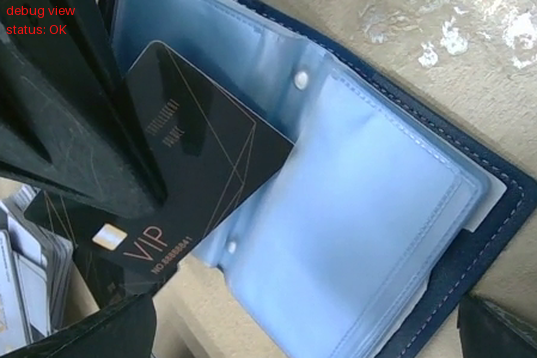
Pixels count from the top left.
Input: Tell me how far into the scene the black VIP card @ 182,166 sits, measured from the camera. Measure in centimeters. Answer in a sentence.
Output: That's 16.9 centimetres.
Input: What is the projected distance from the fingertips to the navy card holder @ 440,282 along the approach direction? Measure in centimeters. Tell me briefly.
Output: Around 0.7 centimetres forward.
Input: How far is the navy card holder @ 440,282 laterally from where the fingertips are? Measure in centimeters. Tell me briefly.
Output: Just about 4.0 centimetres to the right.
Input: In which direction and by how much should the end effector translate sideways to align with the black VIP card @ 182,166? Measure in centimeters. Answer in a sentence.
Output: It comes to 4.1 centimetres to the left.
